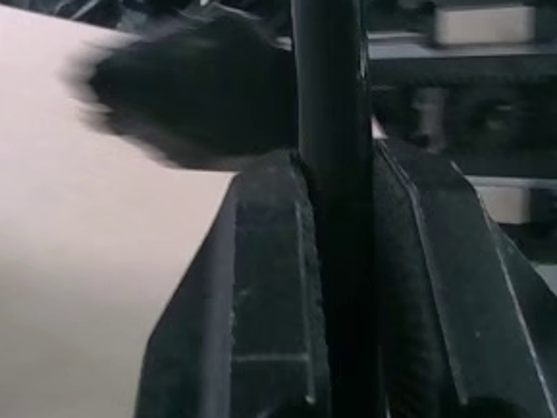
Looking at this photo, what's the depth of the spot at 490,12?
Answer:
5.9 in
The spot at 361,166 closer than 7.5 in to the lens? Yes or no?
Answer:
yes
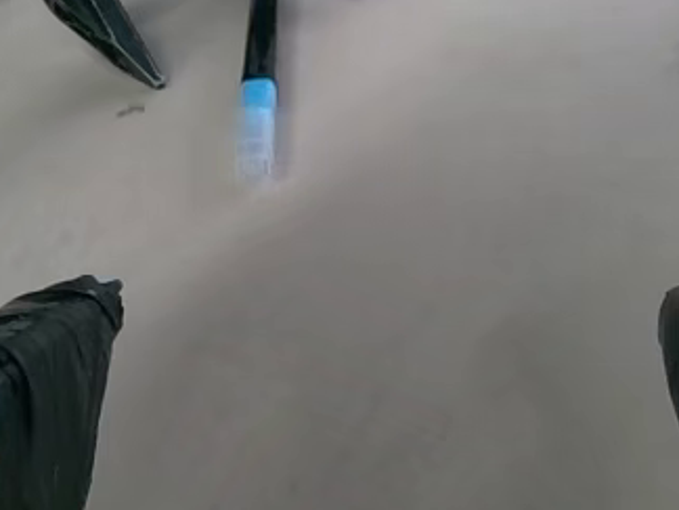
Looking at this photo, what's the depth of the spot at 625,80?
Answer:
8.7 in
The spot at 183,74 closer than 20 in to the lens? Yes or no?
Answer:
yes
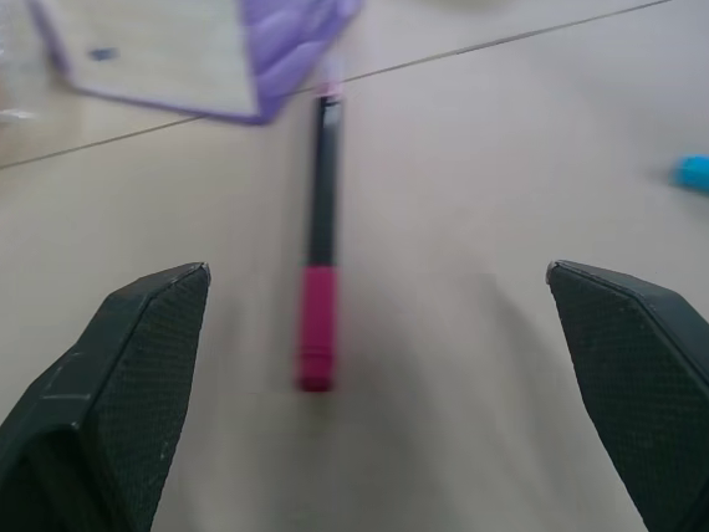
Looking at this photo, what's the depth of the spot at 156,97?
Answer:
6.7 in
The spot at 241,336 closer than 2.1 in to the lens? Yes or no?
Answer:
no
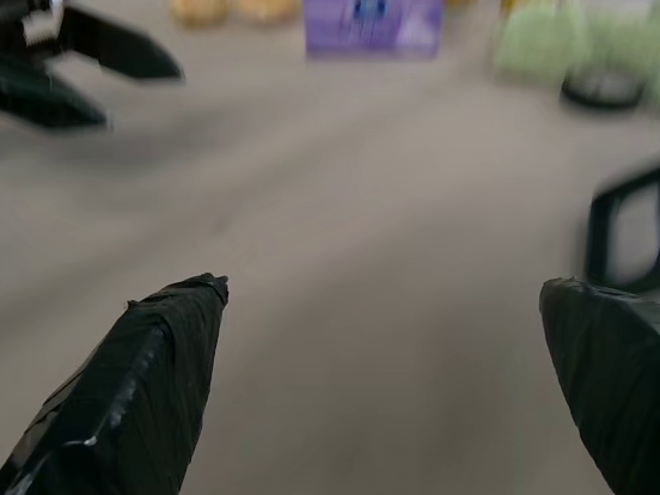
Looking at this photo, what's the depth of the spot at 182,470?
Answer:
2.9 in
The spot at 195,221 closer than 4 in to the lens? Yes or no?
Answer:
no
